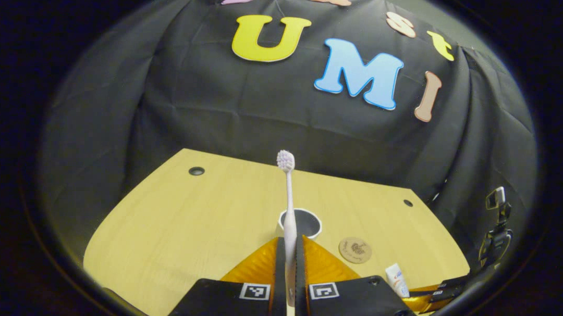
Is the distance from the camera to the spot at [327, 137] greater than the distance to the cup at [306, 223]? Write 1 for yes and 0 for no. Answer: 1
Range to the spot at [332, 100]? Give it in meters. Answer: 0.640 meters, roughly.
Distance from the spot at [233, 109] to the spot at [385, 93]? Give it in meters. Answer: Best guess: 0.693 meters.
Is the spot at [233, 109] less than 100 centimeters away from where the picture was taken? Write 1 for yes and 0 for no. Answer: 1
